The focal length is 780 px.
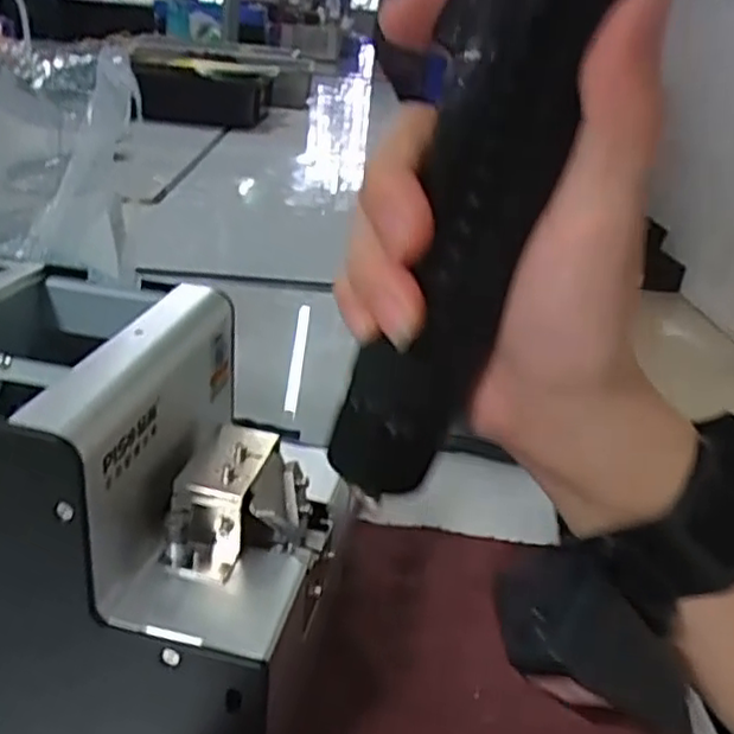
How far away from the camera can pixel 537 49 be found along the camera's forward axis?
197 mm

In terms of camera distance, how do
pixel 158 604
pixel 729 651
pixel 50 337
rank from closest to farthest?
pixel 158 604 < pixel 729 651 < pixel 50 337

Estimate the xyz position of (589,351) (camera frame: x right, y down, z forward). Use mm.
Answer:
(55, -4, 196)

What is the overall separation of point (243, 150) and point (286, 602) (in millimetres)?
1322

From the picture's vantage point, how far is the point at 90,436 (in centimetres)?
25.3

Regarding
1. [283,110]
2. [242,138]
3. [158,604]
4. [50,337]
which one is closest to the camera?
[158,604]

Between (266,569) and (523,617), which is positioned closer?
(523,617)

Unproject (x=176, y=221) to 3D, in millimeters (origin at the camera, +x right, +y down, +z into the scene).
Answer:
(-364, -278, 1484)

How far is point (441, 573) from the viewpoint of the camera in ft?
1.255

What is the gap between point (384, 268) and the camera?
0.200 meters

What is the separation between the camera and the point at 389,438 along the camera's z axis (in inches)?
8.74

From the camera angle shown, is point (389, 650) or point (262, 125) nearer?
point (389, 650)

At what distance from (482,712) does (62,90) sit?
386 mm

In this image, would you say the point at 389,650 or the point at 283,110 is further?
the point at 283,110

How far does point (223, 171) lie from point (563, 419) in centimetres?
136.3

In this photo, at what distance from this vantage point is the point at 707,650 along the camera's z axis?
30.5 cm

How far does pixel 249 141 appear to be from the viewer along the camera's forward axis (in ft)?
4.810

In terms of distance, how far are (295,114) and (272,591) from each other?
61.64 inches

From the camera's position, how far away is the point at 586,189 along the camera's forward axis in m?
0.183

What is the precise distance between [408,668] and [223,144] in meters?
1.259

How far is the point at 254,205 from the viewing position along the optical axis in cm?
157.7

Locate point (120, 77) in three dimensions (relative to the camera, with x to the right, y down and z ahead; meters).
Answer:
(-0.134, -0.157, 0.421)

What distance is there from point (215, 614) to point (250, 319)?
1.428 ft
